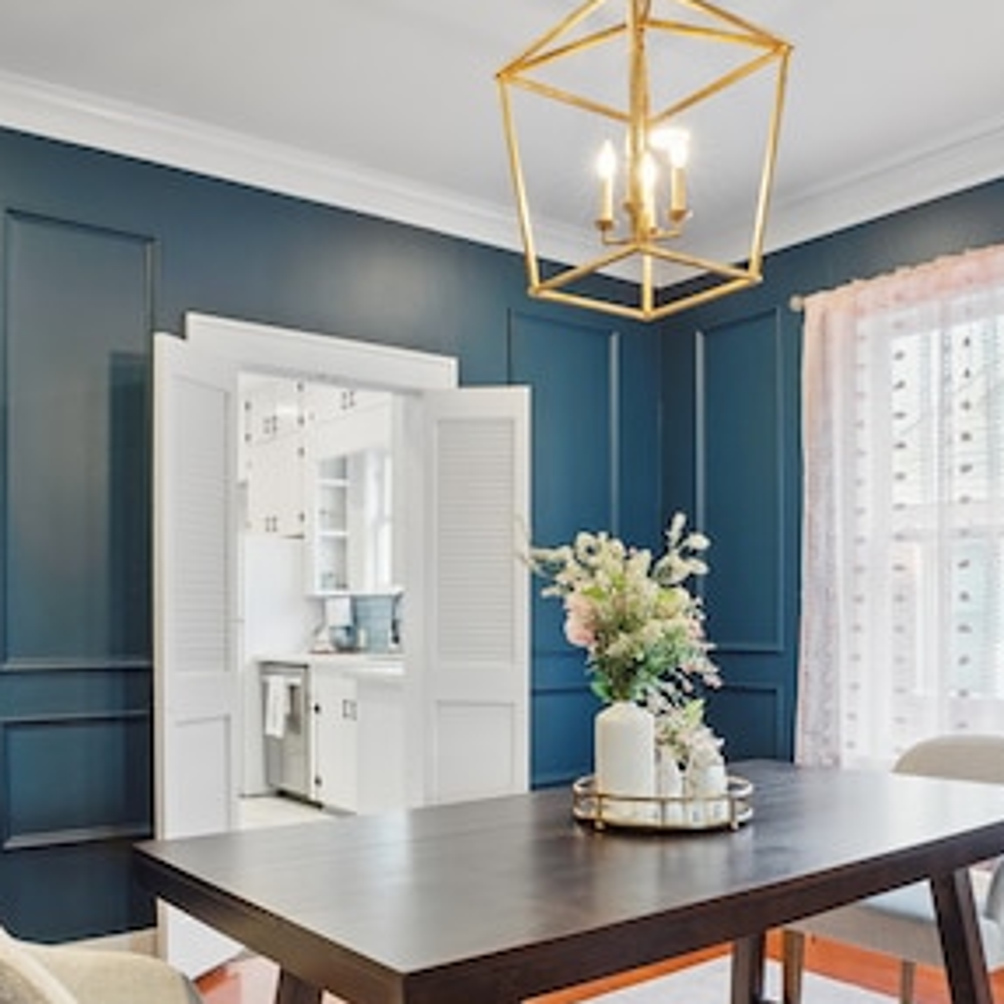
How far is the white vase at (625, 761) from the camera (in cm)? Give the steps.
Edges: (625, 701), (625, 821)
True size ≈ 24.7 cm
Size in pixels = 821 − 701 = 120 px
Focal length ≈ 1080 px
Depth = focal length × true size / size in pixels = 1080 × 24.7 / 120 = 222.3 cm
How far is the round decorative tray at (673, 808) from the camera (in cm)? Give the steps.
Edges: (572, 804), (753, 804)
True size ≈ 36.3 cm
Size in pixels = 753 − 572 = 181 px
Depth = focal length × true size / size in pixels = 1080 × 36.3 / 181 = 216.6 cm
